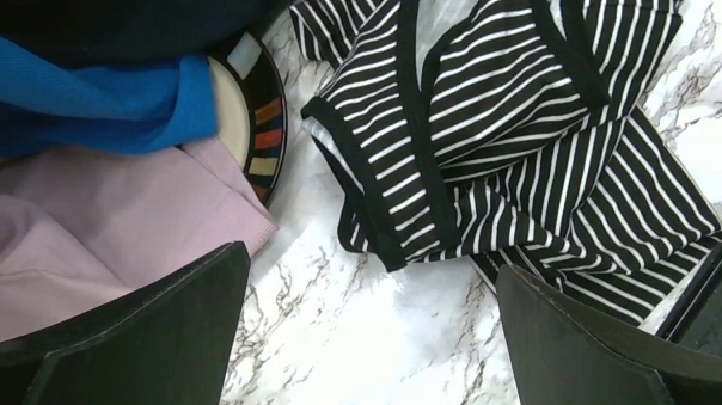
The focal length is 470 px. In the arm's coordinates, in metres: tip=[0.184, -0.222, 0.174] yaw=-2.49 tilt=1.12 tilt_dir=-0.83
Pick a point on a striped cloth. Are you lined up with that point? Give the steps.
Striped cloth: pixel (516, 154)
Where the gripper would land if it went straight down: (419, 304)
Error right in the image ≈ 0.063 m
Error up in the image ≈ 0.081 m
Image right, in the arm's axes = (cos(yaw), sin(yaw)) = (cos(-2.49), sin(-2.49)) = (-0.795, -0.606)
Image up, in the arm's axes = (-sin(yaw), cos(yaw)) = (0.606, -0.795)
Move = error right × image right + error up × image up = 0.063 × (-0.795, -0.606) + 0.081 × (0.606, -0.795) = (-0.001, -0.103) m
Goal = tip + move = (0.184, -0.222) + (-0.001, -0.103) = (0.183, -0.325) m
Length of the move = √((-0.001)² + (-0.103)²) = 0.103 m
Lined up (within 0.02 m)? 0.103 ≥ 0.02, so no
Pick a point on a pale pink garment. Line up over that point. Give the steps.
Pale pink garment: pixel (97, 224)
Where the gripper would land if it went straight down: (419, 304)
Error right in the image ≈ -0.227 m
Error up in the image ≈ 0.057 m
Image right, in the arm's axes = (cos(yaw), sin(yaw)) = (cos(-2.49), sin(-2.49)) = (-0.795, -0.606)
Image up, in the arm's axes = (-sin(yaw), cos(yaw)) = (0.606, -0.795)
Move = error right × image right + error up × image up = -0.227 × (-0.795, -0.606) + 0.057 × (0.606, -0.795) = (0.215, 0.092) m
Goal = tip + move = (0.184, -0.222) + (0.215, 0.092) = (0.399, -0.130) m
Length of the move = √(0.215² + 0.092²) = 0.234 m
Lined up before moving (within 0.02 m)? 0.234 ≥ 0.02, so no
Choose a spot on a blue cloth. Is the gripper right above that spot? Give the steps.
Blue cloth: pixel (155, 106)
Where the gripper would land if it went straight down: (419, 304)
Error right in the image ≈ -0.167 m
Error up in the image ≈ 0.127 m
Image right, in the arm's axes = (cos(yaw), sin(yaw)) = (cos(-2.49), sin(-2.49)) = (-0.795, -0.606)
Image up, in the arm's axes = (-sin(yaw), cos(yaw)) = (0.606, -0.795)
Move = error right × image right + error up × image up = -0.167 × (-0.795, -0.606) + 0.127 × (0.606, -0.795) = (0.210, 0.000) m
Goal = tip + move = (0.184, -0.222) + (0.210, 0.000) = (0.394, -0.222) m
Length of the move = √(0.210² + 0.000²) = 0.210 m
Lined up (within 0.02 m)? 0.210 ≥ 0.02, so no
